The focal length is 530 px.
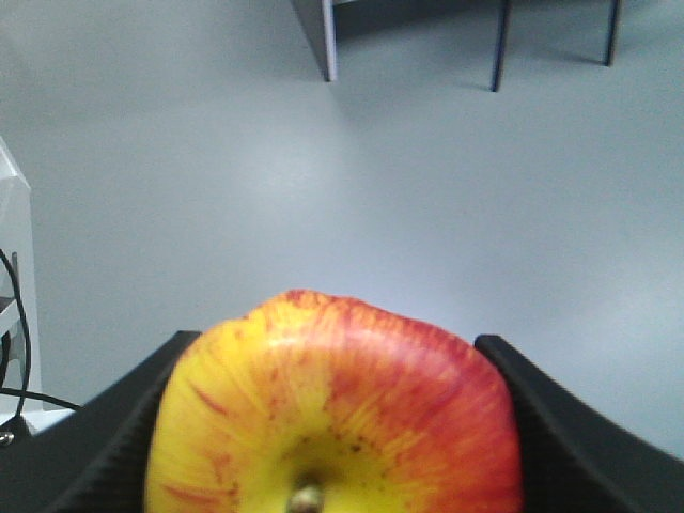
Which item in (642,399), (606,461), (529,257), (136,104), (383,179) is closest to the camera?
(606,461)

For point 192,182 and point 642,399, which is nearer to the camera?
point 642,399

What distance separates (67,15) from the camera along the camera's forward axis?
5.816ft

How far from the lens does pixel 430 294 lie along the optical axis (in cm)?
126.5

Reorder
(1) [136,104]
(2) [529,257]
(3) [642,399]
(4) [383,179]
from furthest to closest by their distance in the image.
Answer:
1. (1) [136,104]
2. (4) [383,179]
3. (2) [529,257]
4. (3) [642,399]

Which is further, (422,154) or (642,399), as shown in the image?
(422,154)

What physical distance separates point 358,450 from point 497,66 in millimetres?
1615

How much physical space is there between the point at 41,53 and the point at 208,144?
0.693 metres

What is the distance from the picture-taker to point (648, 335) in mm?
1200

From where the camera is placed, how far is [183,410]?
0.091 meters

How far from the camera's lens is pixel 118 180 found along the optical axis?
144.4 centimetres

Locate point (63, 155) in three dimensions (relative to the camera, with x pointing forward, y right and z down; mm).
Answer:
(1489, -792, -234)

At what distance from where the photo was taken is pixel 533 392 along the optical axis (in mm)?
97

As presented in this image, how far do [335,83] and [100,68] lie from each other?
73.2 cm

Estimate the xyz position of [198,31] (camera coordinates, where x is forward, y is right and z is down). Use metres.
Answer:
(1.715, -0.477, -0.671)

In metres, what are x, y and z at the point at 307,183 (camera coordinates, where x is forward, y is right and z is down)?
(1.429, -0.104, -0.151)

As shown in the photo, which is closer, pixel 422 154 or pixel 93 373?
pixel 93 373

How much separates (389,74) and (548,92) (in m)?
0.470

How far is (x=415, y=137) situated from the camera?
1.495 m

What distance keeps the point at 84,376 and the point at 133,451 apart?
127.0cm

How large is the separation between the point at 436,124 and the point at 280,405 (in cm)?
149.2

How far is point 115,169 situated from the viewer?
4.796 ft

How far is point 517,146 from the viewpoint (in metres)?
1.468
